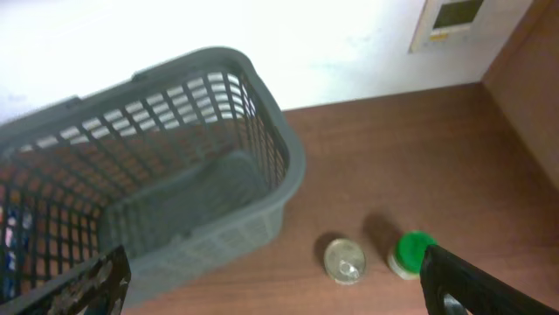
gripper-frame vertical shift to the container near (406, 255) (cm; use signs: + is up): -26.2
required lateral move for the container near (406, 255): right
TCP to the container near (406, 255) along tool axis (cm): 27.8
